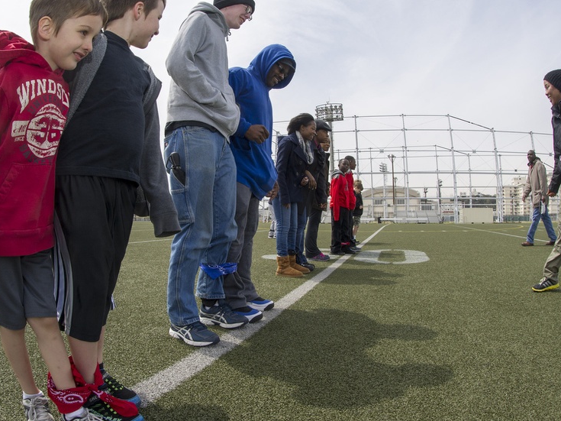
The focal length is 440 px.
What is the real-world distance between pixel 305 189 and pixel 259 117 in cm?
250

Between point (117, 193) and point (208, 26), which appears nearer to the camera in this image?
point (117, 193)

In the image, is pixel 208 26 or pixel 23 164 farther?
pixel 208 26

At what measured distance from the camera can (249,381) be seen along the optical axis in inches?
74.3

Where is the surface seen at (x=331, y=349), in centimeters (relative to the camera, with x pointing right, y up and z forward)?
(26, -73, 234)

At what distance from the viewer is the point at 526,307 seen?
3.46 m

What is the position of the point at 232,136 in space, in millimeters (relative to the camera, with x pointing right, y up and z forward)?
(-340, 517, 3078)

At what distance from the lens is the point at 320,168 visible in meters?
6.55

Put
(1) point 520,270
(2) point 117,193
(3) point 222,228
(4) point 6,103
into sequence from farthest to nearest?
(1) point 520,270 → (3) point 222,228 → (2) point 117,193 → (4) point 6,103

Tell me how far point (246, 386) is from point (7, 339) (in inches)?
36.4

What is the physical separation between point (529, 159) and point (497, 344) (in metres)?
8.86

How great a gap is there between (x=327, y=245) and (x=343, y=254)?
1.97m

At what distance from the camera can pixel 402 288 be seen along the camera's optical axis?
419 centimetres

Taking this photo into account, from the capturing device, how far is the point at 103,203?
1479 mm

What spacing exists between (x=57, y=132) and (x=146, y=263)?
4.47 metres

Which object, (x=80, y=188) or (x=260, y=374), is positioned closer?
(x=80, y=188)

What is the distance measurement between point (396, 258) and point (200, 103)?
5128mm

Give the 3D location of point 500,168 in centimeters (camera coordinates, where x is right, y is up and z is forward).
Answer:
(2337, 449, 4918)

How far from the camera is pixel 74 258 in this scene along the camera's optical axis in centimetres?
143

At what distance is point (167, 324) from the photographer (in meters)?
2.76

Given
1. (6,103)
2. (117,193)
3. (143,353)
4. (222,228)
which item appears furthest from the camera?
(222,228)

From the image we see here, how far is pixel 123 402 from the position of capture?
1.43 meters

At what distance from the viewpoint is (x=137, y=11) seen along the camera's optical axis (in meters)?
1.73
